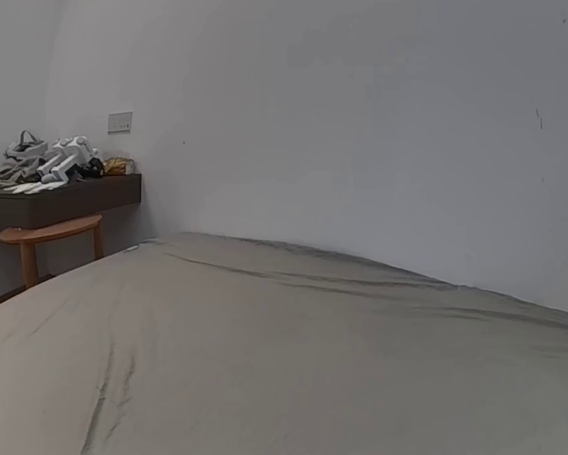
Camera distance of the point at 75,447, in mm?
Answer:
Estimated at 466mm.
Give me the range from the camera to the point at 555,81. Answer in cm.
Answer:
That's 103cm.
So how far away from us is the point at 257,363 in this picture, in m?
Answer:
Looks like 0.71m.
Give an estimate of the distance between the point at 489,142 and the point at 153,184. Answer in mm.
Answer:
Just about 1432mm.
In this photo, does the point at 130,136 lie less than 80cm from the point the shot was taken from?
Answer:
no
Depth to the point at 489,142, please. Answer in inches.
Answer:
45in.
